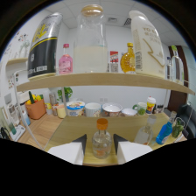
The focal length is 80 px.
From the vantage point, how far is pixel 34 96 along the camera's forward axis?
482 mm

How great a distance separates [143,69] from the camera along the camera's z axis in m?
0.083

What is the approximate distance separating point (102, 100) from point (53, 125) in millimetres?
1663

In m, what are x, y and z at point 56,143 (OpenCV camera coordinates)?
(-0.115, 0.124, 0.161)

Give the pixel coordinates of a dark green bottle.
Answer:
(177, 128)

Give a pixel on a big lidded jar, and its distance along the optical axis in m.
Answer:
(91,41), 0.068 m

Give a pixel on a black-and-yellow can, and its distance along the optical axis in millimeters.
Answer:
(44, 45), 66 millimeters

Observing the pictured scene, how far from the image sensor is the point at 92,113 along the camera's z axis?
1.695 ft

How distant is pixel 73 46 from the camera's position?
1.595m

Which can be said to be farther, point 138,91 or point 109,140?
point 138,91

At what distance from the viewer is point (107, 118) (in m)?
0.289

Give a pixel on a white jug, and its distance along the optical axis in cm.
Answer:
(146, 44), 6.4 cm

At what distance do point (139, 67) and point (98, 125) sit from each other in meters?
0.105

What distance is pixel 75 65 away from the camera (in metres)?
0.080

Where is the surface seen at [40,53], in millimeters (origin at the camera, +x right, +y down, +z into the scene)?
(-80, -62, 67)

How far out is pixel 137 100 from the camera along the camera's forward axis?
6.574ft

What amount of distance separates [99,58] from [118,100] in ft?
6.681

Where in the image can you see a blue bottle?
(164, 132)

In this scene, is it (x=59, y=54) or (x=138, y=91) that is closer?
(x=59, y=54)

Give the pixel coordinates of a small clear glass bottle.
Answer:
(101, 144)

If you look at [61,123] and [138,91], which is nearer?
[61,123]

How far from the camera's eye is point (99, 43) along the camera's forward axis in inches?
2.79

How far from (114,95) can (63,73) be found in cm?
188.1
